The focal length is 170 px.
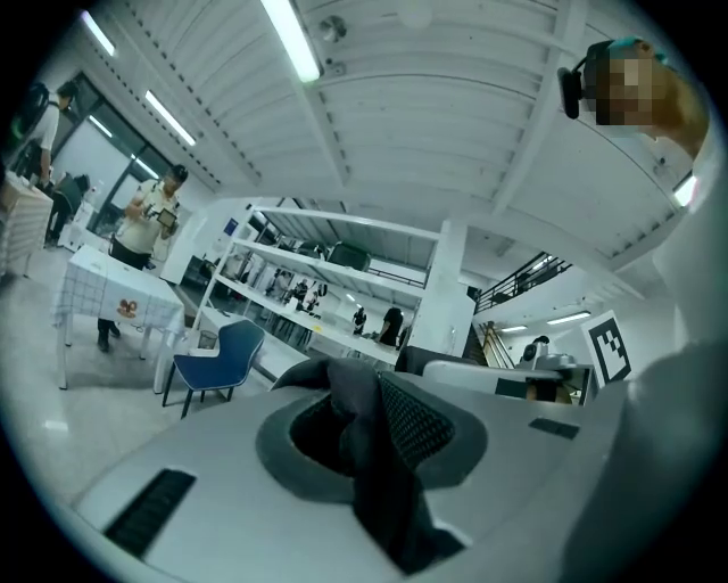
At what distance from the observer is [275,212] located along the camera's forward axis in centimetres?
155.5

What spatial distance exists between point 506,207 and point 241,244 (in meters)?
2.998

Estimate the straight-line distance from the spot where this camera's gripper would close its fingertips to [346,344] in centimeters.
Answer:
95.3

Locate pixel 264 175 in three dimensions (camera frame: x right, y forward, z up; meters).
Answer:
(-1.892, 2.585, 2.107)

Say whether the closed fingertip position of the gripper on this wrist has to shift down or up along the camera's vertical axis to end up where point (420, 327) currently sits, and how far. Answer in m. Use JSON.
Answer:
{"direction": "down", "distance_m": 0.169}

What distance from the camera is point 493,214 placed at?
1.599 meters

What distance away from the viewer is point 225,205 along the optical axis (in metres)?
3.510

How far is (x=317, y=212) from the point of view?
138.8 centimetres

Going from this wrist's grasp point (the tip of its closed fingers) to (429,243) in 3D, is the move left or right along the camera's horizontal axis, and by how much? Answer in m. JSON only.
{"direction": "right", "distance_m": 0.470}

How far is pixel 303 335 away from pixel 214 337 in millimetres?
2018

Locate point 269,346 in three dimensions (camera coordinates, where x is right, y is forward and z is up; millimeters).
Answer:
(-873, 1384, -521)

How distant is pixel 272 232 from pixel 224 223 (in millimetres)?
2082

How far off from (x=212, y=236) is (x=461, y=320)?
247.35 inches

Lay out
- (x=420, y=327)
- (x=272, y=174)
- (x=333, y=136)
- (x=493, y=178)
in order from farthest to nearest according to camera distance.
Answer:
(x=272, y=174) > (x=333, y=136) > (x=493, y=178) > (x=420, y=327)

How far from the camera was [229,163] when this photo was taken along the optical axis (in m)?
2.327

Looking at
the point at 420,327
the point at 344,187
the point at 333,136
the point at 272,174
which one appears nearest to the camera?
the point at 420,327

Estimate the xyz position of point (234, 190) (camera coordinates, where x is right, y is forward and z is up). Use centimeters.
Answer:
(-291.7, 296.2, 218.8)

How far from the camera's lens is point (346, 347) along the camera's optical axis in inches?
78.58

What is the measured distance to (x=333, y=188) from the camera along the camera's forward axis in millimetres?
2252

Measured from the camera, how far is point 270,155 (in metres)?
2.054

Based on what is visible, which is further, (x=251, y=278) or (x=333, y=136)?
(x=251, y=278)

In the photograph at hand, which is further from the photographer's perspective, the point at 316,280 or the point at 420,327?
the point at 316,280

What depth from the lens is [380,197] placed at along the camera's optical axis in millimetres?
2017

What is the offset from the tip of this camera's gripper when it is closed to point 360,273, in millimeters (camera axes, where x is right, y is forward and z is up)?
(-48, 1021, 154)

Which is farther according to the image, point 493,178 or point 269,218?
point 269,218

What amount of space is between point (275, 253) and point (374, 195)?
143.9cm

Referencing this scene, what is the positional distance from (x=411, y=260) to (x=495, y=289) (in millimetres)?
6171
